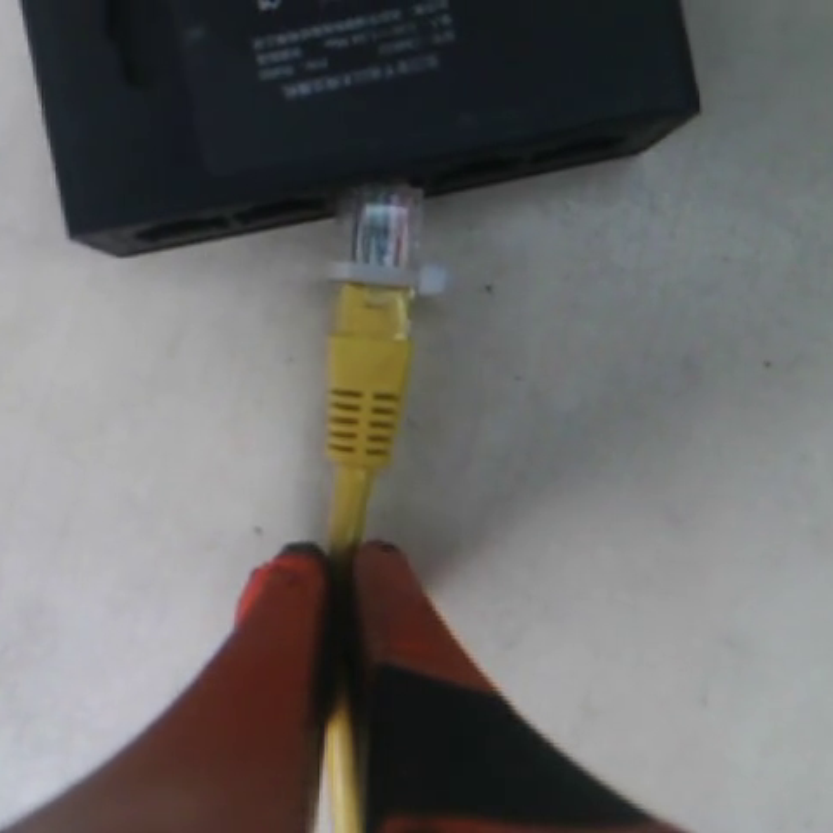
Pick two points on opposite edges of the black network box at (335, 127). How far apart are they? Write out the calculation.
True size ≈ 8.0 cm
Opposite edges: (47, 127), (674, 127)
Apparent size = 674 - 47 = 627 px
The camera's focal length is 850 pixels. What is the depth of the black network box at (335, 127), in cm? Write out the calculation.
Distance from the camera = focal length · true size / apparent size = 850 · 8.0 / 627 = 10.8 cm
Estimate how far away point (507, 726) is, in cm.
7.5
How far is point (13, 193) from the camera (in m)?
0.132
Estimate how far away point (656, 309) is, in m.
0.130
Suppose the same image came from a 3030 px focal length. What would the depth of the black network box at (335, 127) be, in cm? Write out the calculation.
Distance from the camera = focal length · true size / apparent size = 3030 · 8.0 / 627 = 38.7 cm
